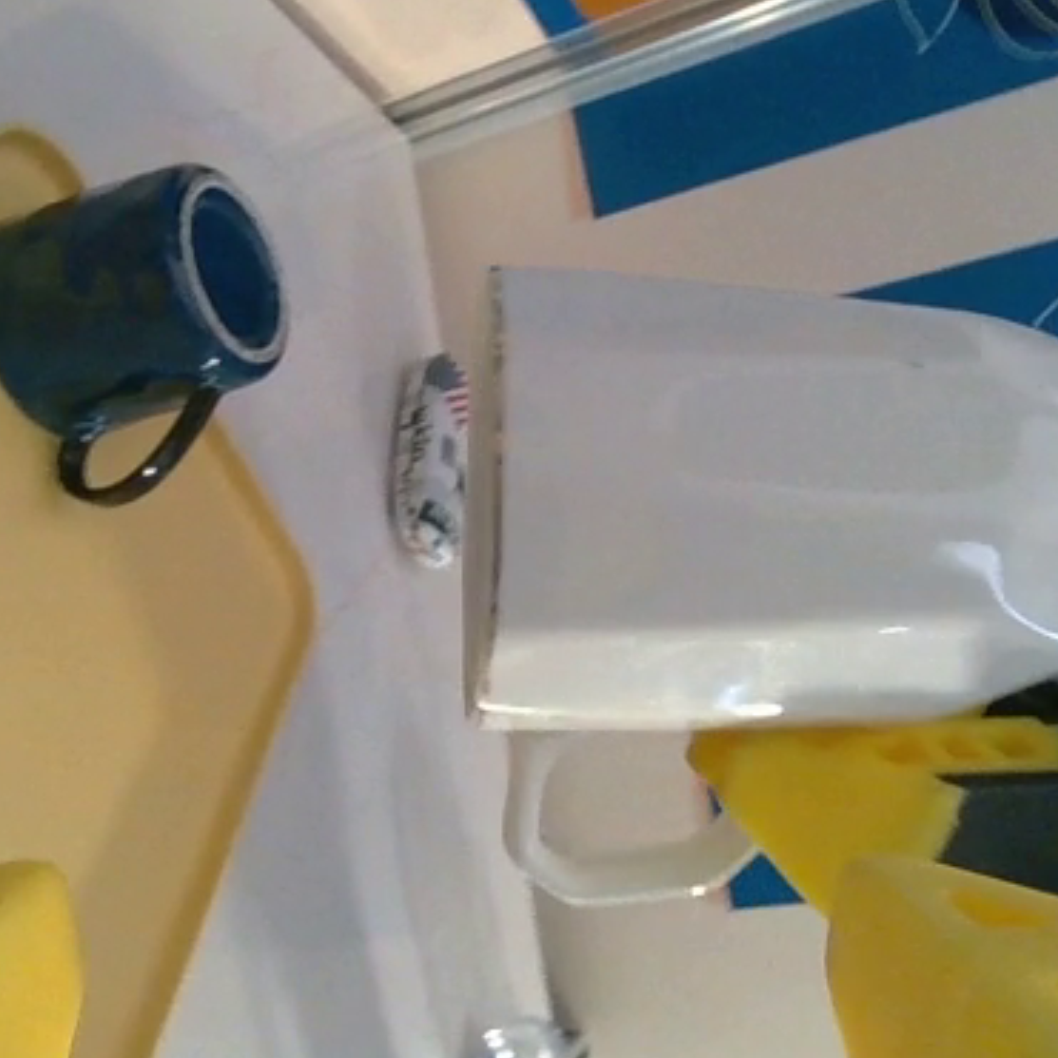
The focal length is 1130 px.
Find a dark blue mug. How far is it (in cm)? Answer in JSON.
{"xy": [126, 306], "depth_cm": 38.1}
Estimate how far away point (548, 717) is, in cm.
17.5
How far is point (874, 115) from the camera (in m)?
0.816
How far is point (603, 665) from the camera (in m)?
0.168
